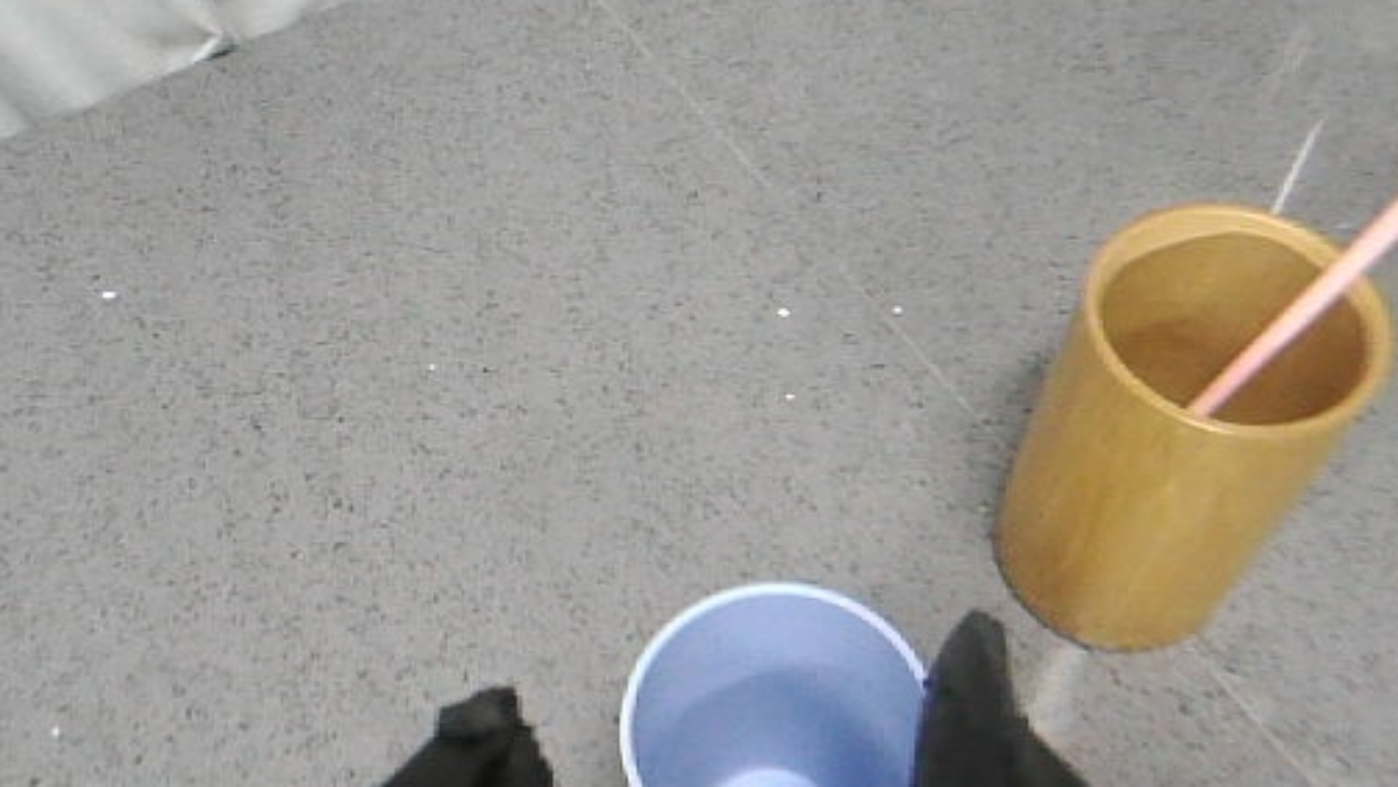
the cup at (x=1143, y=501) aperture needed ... 7.5 centimeters
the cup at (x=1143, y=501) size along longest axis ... 14.7 centimeters
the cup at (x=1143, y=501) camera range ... 38.1 centimeters
